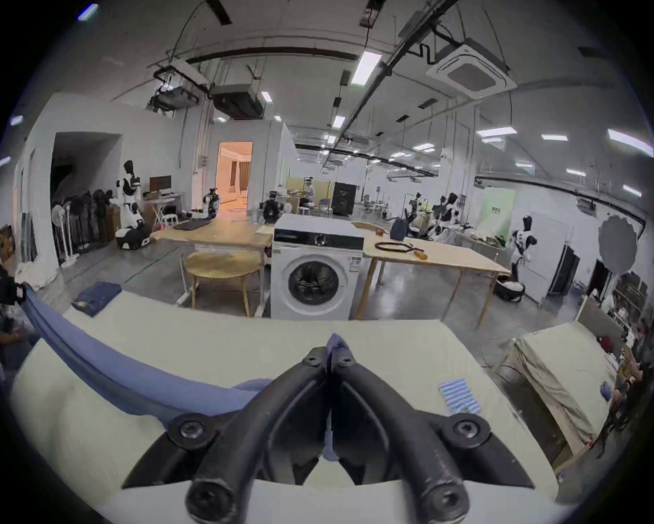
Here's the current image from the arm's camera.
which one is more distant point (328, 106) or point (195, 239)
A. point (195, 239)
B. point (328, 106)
B. point (328, 106)
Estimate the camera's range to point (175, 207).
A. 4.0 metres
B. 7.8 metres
A. 4.0 metres
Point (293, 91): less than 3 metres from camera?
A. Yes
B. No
B. No
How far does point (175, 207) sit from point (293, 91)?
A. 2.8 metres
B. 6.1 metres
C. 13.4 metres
B. 6.1 metres
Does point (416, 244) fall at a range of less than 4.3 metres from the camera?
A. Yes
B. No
A. Yes
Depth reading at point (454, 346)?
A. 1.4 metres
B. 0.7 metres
B. 0.7 metres
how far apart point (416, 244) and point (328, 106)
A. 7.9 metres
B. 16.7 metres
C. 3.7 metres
A. 7.9 metres
